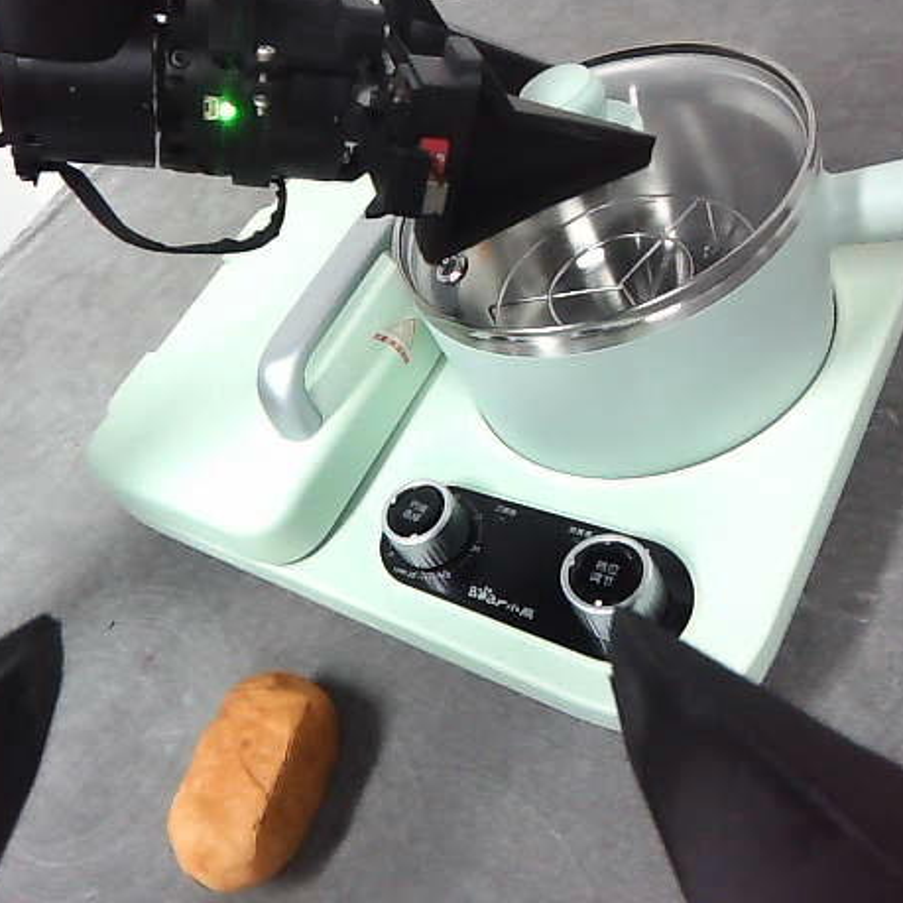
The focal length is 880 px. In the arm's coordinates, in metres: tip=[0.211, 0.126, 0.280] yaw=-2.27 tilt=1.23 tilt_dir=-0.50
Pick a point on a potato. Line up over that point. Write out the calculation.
Potato: at (254, 782)
Spot straight below the gripper: below the picture
Offset right in the picture: about -0.149 m
Offset up in the picture: about 0.096 m
Picture right, in the arm's axes = (cos(yaw), sin(yaw)) = (cos(-2.27), sin(-2.27)) = (-0.644, -0.765)
Picture up, in the arm's axes = (-sin(yaw), cos(yaw)) = (0.765, -0.644)
Move = offset right * picture right + offset up * picture up = -0.149 * (-0.644, -0.765) + 0.096 * (0.765, -0.644) = (0.169, 0.052) m
New position = tip + move = (0.211, 0.126) + (0.169, 0.052) = (0.380, 0.178) m
Length of the move = sqrt(0.169^2 + 0.052^2) = 0.177 m
Lined up already (within 0.02 m)? 0.177 >= 0.02, so no
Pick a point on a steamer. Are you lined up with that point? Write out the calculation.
Steamer: at (654, 380)
Spot straight below the gripper: below the picture
Offset right in the picture: about 0.052 m
Offset up in the picture: about 0.172 m
Picture right, in the arm's axes = (cos(yaw), sin(yaw)) = (cos(-2.27), sin(-2.27)) = (-0.644, -0.765)
Picture up, in the arm's axes = (-sin(yaw), cos(yaw)) = (0.765, -0.644)
Move = offset right * picture right + offset up * picture up = 0.052 * (-0.644, -0.765) + 0.172 * (0.765, -0.644) = (0.098, -0.151) m
New position = tip + move = (0.211, 0.126) + (0.098, -0.151) = (0.309, -0.025) m
Length of the move = sqrt(0.098^2 + (-0.151)^2) = 0.180 m
Lined up (within 0.02 m)? 0.180 >= 0.02, so no
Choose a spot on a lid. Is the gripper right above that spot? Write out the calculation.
Lid: at (675, 176)
Spot straight below the gripper: below the picture
Offset right in the picture: about 0.088 m
Offset up in the picture: about 0.261 m
Picture right, in the arm's axes = (cos(yaw), sin(yaw)) = (cos(-2.27), sin(-2.27)) = (-0.644, -0.765)
Picture up, in the arm's axes = (-sin(yaw), cos(yaw)) = (0.765, -0.644)
Move = offset right * picture right + offset up * picture up = 0.088 * (-0.644, -0.765) + 0.261 * (0.765, -0.644) = (0.143, -0.235) m
New position = tip + move = (0.211, 0.126) + (0.143, -0.235) = (0.354, -0.109) m
Length of the move = sqrt(0.143^2 + (-0.235)^2) = 0.275 m
Lined up (within 0.02 m)? 0.275 >= 0.02, so no
